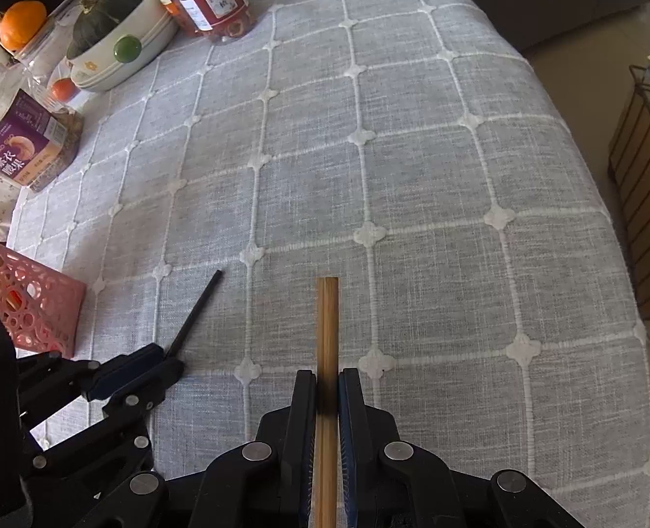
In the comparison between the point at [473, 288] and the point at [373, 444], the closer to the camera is the point at [373, 444].
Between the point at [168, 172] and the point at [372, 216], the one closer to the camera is the point at [372, 216].
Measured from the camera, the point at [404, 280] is 18.5 centimetres away.
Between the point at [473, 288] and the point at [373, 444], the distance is 11.3 centimetres.
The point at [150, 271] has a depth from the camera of 24.2 centimetres.
